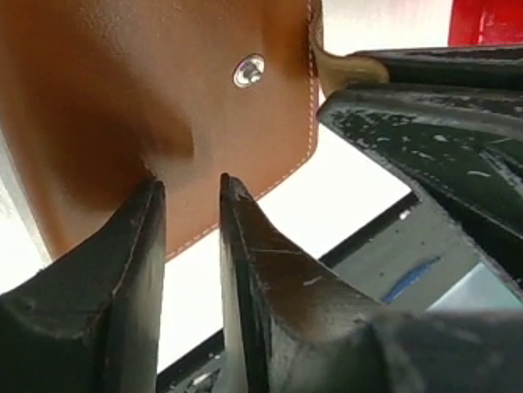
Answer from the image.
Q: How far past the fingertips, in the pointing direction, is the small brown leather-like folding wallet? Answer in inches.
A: ~0.3 inches
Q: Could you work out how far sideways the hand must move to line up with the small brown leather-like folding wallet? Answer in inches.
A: 0.4 inches left
